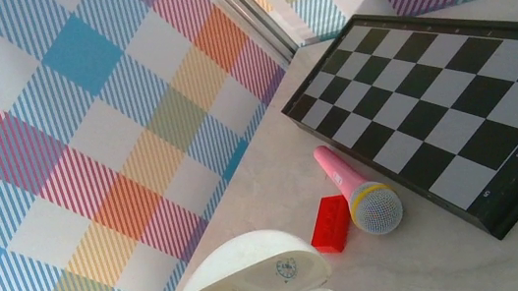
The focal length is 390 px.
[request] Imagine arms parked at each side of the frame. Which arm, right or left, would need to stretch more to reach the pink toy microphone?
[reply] left
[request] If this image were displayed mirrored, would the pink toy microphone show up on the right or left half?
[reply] left
